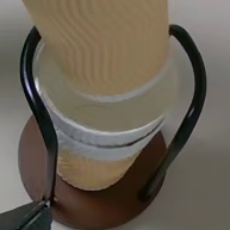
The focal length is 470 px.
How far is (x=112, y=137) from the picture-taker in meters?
0.23

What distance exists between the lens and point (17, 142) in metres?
0.34

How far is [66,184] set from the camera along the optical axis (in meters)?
0.33

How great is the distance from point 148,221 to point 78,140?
4.69 inches

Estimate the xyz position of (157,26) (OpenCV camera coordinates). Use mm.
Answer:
(17, -35, 192)

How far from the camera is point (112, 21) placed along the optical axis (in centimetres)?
17.4

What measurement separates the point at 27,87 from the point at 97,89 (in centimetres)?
3.2

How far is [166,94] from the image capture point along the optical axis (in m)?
0.23

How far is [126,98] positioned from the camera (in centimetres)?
21.5

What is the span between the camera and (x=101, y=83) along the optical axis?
0.670ft

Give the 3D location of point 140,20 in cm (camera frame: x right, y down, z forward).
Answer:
(1.0, -3.5, 18.1)

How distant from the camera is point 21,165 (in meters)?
0.33

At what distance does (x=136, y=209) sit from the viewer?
1.060ft

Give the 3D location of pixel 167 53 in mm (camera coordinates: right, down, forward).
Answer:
(24, -28, 217)
